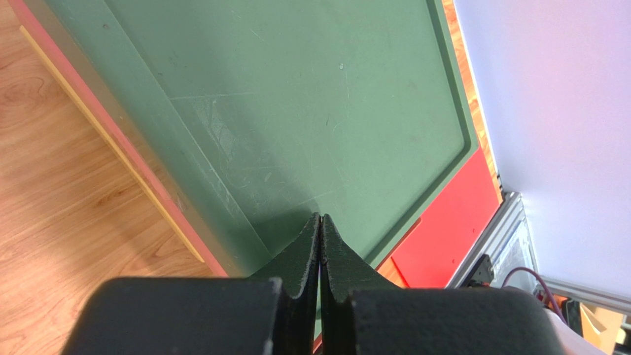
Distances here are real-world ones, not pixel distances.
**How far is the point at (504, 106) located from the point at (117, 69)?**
29.3 in

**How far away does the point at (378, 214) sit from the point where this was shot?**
7.4 in

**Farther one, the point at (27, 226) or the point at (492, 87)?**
The point at (492, 87)

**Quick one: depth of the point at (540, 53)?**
22.7 in

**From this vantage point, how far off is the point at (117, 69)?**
4.4 in

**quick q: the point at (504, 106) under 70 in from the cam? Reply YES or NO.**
YES

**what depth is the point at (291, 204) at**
6.2 in

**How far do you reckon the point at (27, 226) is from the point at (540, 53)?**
30.0 in

